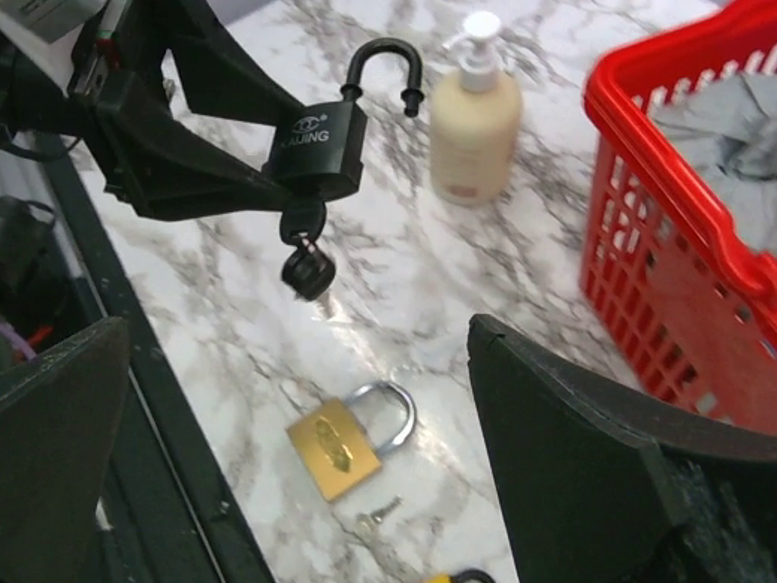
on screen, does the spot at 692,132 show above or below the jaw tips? Above.
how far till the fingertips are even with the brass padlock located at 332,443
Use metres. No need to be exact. Approx. 0.10 m.
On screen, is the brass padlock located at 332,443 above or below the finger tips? Below.
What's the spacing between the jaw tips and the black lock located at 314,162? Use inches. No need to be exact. Approx. 6 in.
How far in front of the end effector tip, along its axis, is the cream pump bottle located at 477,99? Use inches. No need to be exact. Approx. 12 in.
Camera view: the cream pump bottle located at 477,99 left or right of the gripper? Right.
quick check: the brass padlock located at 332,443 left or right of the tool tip Right.
